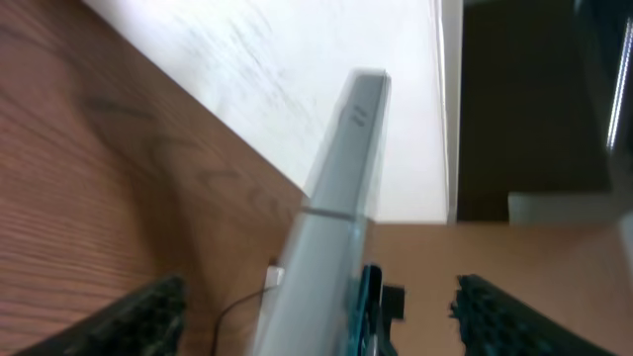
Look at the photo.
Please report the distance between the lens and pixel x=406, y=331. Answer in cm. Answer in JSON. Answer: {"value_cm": 92.4}
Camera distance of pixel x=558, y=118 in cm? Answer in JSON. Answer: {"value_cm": 70.9}
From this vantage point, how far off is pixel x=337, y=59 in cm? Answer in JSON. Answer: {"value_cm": 38.6}
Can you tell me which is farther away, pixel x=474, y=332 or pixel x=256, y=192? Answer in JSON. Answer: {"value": "pixel x=256, y=192"}
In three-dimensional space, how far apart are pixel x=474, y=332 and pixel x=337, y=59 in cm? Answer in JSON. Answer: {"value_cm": 35.3}
